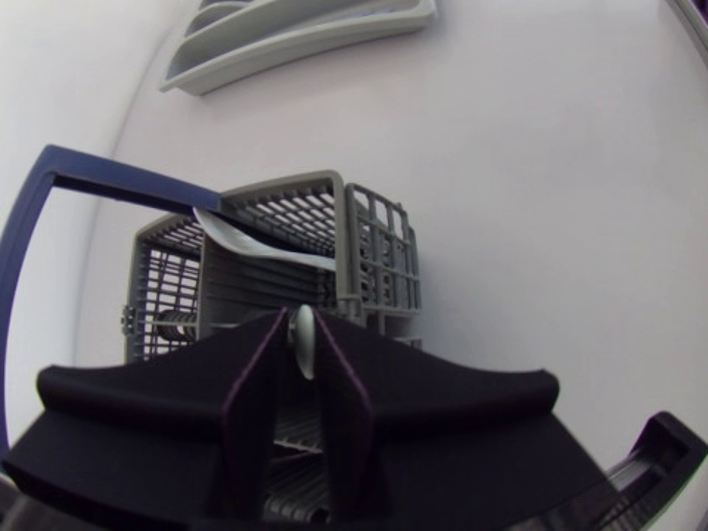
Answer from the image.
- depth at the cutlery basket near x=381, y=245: 15 cm
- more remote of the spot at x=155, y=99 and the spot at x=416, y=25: The spot at x=155, y=99
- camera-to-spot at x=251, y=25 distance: 32 cm
